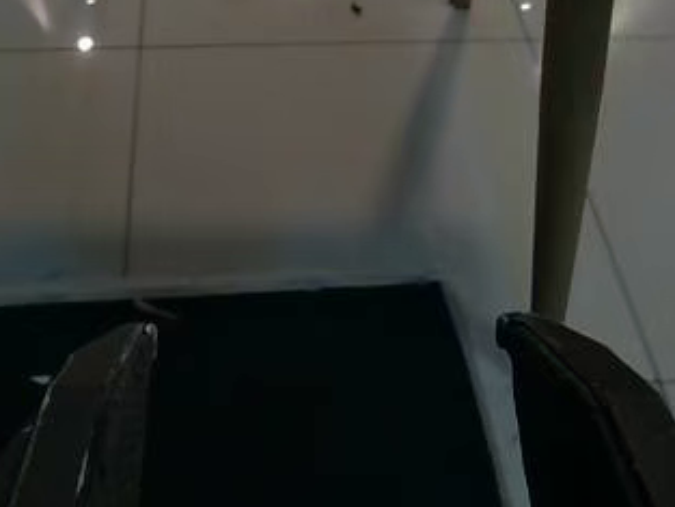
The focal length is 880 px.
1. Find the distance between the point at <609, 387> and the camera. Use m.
about 0.092 meters
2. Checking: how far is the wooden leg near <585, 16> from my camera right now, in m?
about 0.655 meters
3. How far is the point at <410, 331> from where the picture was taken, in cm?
about 97.6 centimeters
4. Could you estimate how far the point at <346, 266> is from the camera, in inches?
about 40.4 inches
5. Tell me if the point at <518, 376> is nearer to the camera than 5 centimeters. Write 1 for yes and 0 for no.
0
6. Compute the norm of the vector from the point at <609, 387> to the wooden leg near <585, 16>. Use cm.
about 61.3 centimeters
